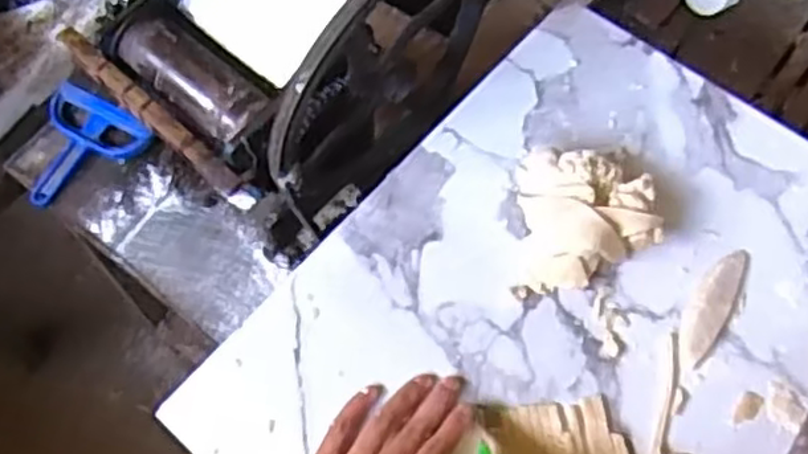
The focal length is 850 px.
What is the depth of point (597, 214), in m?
0.611
